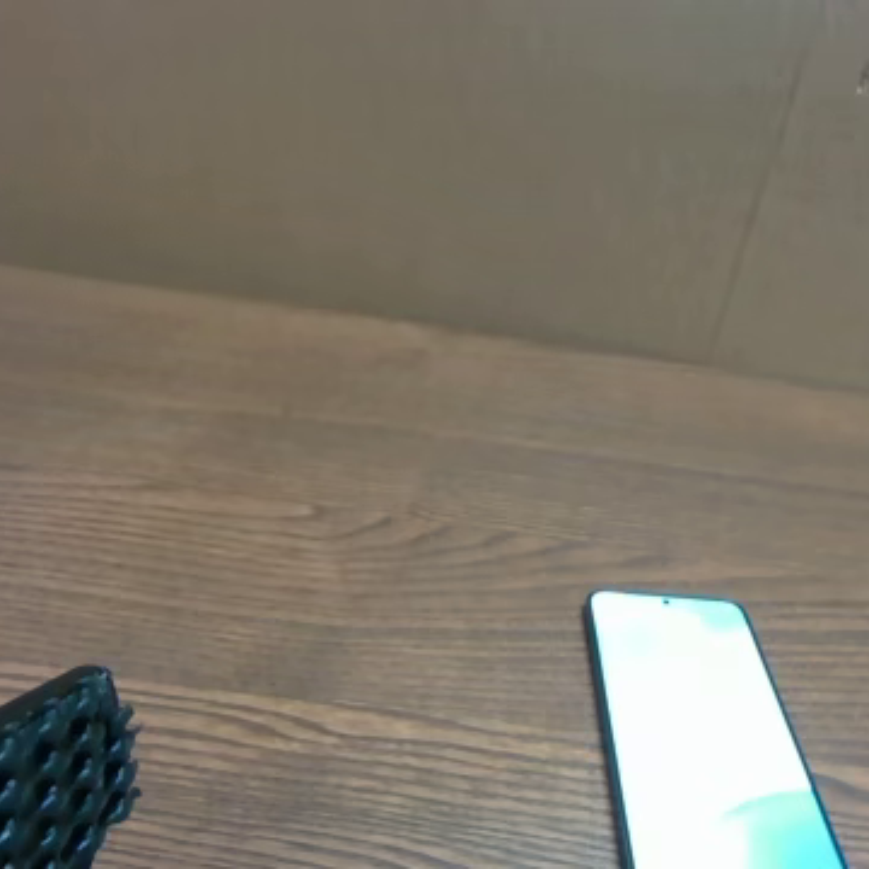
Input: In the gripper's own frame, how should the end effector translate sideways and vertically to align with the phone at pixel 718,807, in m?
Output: Right by 0.075 m and down by 0.166 m
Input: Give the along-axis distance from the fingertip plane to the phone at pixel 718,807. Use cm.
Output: 11.9 cm
